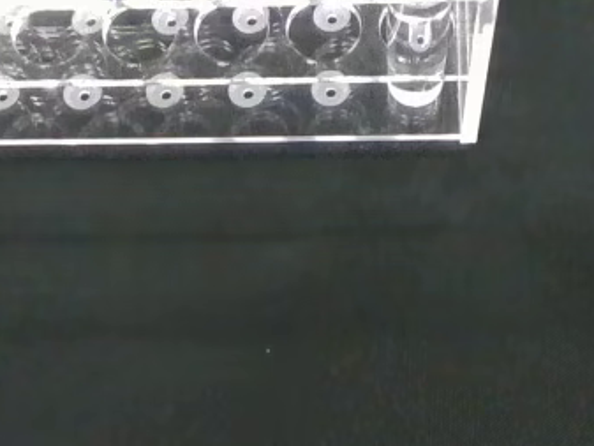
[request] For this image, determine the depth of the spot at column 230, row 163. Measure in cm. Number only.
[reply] 30.5
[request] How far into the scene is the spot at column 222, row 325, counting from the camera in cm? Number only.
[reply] 28.7
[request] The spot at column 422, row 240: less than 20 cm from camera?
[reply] no
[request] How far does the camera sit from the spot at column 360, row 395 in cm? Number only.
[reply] 27.7
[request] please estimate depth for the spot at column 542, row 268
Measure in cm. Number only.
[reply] 28.6
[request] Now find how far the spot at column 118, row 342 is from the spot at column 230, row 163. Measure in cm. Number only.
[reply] 5.9
